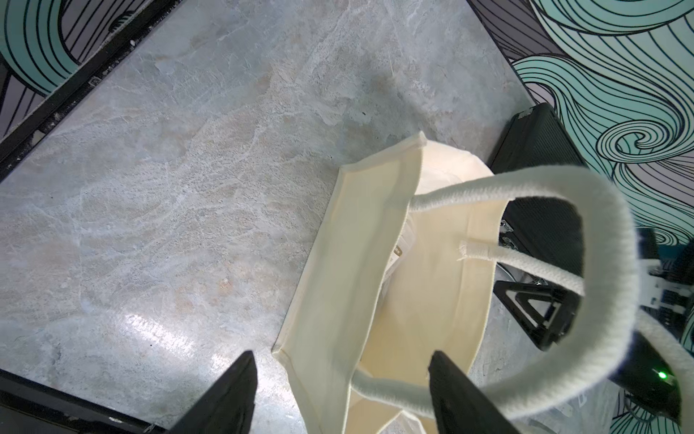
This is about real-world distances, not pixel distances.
**Question:** Distance, point [166, 169] to point [269, 118]?
**Answer:** 126 mm

**Question:** So how far away from us is point [269, 118] in this picture?
**Answer:** 300 mm

**Question:** Could you check which is nearer to the camera, point [324, 57] or point [166, 169]?
**Answer:** point [166, 169]

**Question:** Which of point [233, 410] and point [61, 81] is at the greater distance from the camera?
**Answer:** point [61, 81]

**Question:** How far from the camera would you say point [97, 397] is?
**Answer:** 232 mm

**Question:** What distance separates point [92, 15] from the camera?
**Answer:** 239 mm

